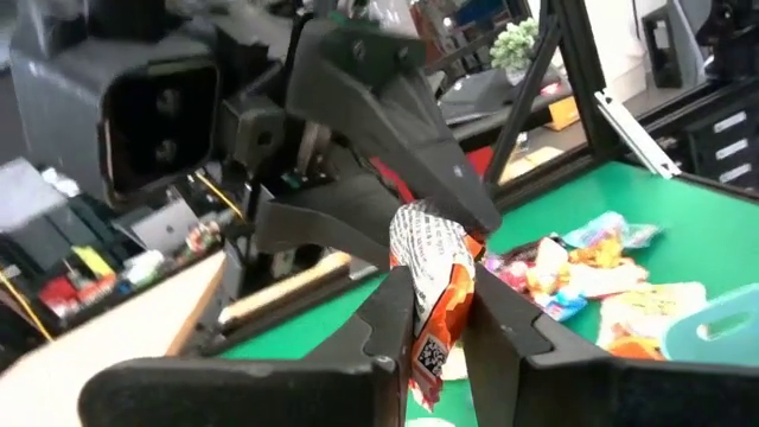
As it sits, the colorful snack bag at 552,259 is four centimetres tall.
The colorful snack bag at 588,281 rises three centimetres from the table.
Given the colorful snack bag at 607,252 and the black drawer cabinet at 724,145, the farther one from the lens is the black drawer cabinet.
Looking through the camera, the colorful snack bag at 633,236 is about forty-one centimetres away.
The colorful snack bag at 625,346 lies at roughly twenty-five centimetres from the camera.
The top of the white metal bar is ten centimetres above the table.
